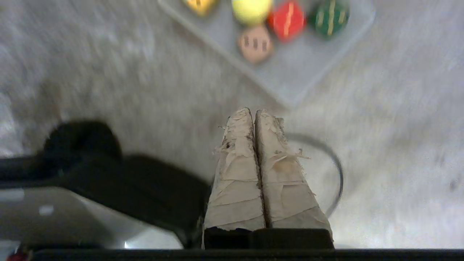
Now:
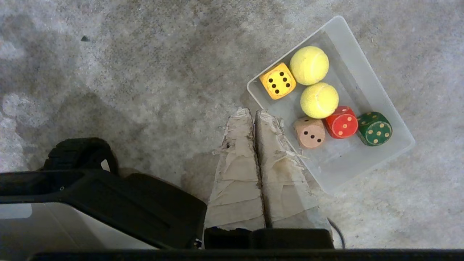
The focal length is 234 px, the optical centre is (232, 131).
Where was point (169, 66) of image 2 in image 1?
[89, 13]
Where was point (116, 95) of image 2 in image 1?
[53, 62]
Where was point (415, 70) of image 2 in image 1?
out of view
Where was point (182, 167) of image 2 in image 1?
[144, 123]
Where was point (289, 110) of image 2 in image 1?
[229, 27]
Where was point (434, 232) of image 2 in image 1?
[438, 129]
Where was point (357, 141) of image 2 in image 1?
[318, 42]
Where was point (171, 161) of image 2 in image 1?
[131, 119]
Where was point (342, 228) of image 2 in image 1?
[330, 149]
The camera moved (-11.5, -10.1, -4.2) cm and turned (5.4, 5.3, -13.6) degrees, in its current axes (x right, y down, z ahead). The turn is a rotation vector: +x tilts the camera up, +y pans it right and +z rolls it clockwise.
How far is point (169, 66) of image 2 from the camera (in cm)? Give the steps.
Match in image 1: (89, 13)
Lens distortion: small
Corrected for the turn = (89, 13) rotated by (-5.4, -5.3, 13.6) degrees = (96, 1)
Shift in x = 96 - 169 = -73 px
Pixels from centre = 96 - 232 = -136 px
Depth = (focal length * move right - pixels from centre * move ahead) / shift = (234 * (-11.5) - (-136) * (-4.2)) / (-73) = (-2691 - 571.2) / (-73) = -3262.2 / (-73) = 44.7 cm
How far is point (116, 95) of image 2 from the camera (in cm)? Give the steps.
Match in image 1: (53, 62)
Lens distortion: small
Corrected for the turn = (53, 62) rotated by (-5.4, -5.3, 13.6) degrees = (43, 37)
Shift in x = 43 - 116 = -73 px
Pixels from centre = 43 - 232 = -189 px
Depth = (focal length * move right - pixels from centre * move ahead) / shift = (234 * (-11.5) - (-189) * (-4.2)) / (-73) = (-2691 - 793.8) / (-73) = -3484.8 / (-73) = 47.7 cm
